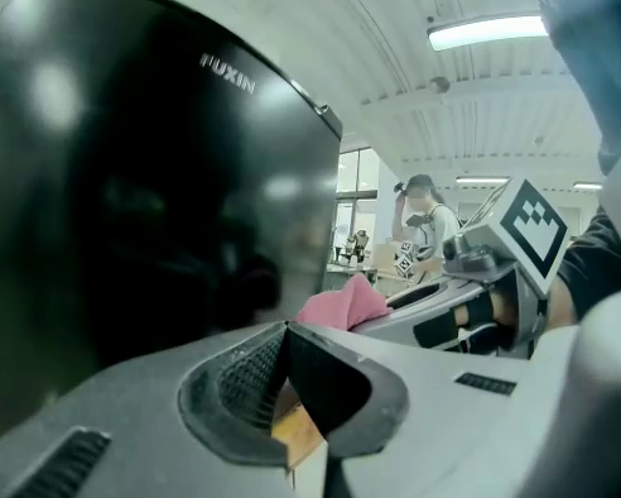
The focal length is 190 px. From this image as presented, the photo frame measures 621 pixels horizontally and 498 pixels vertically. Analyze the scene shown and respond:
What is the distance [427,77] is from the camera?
1.458 meters

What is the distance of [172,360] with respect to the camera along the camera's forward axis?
0.060 metres

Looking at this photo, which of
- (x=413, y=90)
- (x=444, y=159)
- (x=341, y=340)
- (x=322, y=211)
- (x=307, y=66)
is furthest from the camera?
(x=444, y=159)

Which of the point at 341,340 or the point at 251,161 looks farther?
the point at 251,161

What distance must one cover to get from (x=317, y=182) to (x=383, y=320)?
0.179 m

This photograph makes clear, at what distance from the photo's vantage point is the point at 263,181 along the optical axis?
0.173 metres

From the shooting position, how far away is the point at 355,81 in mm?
1732

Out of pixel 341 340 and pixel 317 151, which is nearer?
pixel 341 340

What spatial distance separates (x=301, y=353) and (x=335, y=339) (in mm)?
20

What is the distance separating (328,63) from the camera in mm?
1465

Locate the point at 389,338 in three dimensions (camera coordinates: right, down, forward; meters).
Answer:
(0.058, 0.065, 0.132)

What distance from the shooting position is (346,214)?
6.486 metres

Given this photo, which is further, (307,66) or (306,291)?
(307,66)

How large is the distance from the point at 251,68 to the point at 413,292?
271 millimetres

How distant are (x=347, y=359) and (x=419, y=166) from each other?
4.411m

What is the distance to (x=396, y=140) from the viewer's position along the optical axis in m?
2.882

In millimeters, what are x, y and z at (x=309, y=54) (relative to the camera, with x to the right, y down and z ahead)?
(59, -1819, 1287)

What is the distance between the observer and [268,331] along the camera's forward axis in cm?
9.8

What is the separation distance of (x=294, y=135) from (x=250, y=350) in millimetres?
208

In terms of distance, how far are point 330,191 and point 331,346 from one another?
0.225 m

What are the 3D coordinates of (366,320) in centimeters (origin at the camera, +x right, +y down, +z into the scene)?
(4.8, 6.0, 15.7)

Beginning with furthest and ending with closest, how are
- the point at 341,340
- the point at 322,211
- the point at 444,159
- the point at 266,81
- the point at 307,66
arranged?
1. the point at 444,159
2. the point at 307,66
3. the point at 322,211
4. the point at 266,81
5. the point at 341,340

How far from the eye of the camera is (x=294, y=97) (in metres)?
0.179
